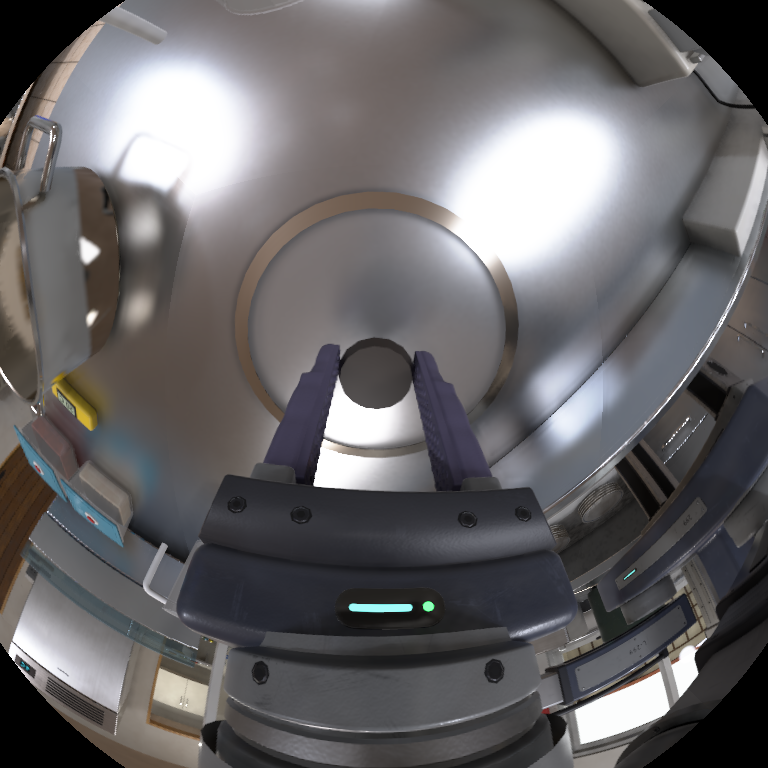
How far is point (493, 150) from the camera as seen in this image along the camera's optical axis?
124mm

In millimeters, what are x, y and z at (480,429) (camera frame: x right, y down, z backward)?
(86, 40, -235)

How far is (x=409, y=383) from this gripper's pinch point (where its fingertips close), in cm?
2.7

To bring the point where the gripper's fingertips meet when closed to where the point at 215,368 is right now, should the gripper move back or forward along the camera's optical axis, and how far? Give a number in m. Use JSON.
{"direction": "forward", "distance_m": 0.032}

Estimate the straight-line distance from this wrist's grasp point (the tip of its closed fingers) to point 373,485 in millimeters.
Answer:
155

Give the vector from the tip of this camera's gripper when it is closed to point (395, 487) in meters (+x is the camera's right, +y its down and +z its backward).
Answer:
(0.016, 0.120, -0.104)

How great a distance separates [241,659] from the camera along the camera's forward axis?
2.4 cm

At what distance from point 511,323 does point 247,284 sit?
0.184 meters

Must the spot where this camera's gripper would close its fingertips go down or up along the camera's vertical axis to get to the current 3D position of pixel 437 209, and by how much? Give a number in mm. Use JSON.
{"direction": "up", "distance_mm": 90}

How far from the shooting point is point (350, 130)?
11.9 cm

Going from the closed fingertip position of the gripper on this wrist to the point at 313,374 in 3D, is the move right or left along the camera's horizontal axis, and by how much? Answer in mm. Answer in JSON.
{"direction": "left", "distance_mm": 28}

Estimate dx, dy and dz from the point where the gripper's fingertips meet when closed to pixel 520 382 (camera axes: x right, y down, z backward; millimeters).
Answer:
(117, 13, -44)

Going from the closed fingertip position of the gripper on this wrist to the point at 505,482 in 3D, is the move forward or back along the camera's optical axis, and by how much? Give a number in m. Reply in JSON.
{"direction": "forward", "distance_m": 0.063}

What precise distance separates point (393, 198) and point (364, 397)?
120mm

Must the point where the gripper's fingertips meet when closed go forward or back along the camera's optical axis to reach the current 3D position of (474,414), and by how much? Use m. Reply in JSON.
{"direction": "forward", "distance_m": 0.052}

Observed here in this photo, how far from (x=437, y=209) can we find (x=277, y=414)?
191 millimetres

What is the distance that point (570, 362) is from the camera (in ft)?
0.665

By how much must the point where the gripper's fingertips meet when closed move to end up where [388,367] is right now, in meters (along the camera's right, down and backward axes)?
(0.007, 0.006, 0.018)

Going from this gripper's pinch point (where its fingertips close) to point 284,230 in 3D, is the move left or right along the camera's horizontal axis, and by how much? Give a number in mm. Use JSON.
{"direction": "left", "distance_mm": 57}

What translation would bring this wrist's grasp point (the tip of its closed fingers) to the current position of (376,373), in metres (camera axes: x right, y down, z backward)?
(0.000, 0.009, 0.017)
